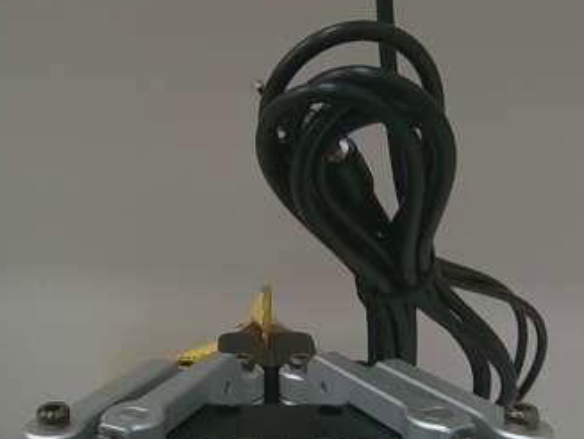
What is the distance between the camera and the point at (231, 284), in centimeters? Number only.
46.3

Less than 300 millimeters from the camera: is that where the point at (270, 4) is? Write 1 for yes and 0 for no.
0

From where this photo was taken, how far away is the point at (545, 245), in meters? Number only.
0.431

